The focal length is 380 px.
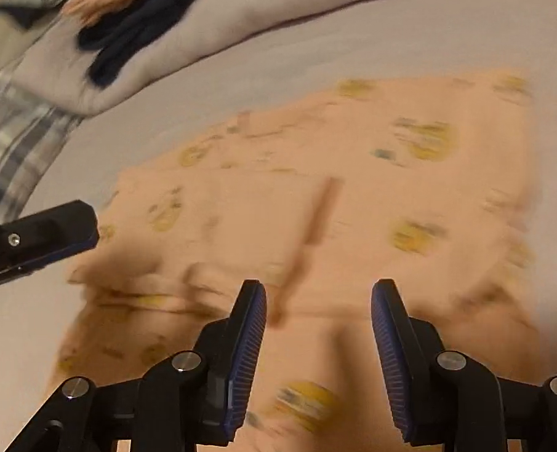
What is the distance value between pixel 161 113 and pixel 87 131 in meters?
0.282

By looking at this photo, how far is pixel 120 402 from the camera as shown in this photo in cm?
7.4

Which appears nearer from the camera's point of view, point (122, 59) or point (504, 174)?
point (504, 174)

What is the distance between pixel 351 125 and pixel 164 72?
428 millimetres

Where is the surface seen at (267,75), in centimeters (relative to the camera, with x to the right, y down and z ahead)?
(-1.4, -15.9, 38.2)

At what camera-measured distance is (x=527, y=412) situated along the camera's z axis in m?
0.062

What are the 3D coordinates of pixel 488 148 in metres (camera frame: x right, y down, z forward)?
(0.113, -0.041, 0.179)

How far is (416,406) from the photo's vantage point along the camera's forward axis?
69mm

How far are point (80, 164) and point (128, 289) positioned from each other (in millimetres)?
399

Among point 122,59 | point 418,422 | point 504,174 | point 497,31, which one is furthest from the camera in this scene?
point 122,59

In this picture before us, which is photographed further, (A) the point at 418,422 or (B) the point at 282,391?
(B) the point at 282,391

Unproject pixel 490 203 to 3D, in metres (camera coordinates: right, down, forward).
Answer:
(0.101, -0.009, 0.161)

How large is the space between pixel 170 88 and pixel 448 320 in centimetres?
51.1

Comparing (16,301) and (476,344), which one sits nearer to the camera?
(476,344)

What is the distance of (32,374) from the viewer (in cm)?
31.8

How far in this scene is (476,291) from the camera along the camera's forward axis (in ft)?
0.469

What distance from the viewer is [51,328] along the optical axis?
0.341 m

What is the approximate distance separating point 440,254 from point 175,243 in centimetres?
18.9

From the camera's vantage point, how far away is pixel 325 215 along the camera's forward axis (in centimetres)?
21.8

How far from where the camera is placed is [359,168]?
227 mm

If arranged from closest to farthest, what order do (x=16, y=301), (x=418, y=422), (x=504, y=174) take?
(x=418, y=422), (x=504, y=174), (x=16, y=301)

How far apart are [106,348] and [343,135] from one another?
23.4 cm

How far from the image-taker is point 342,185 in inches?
8.92
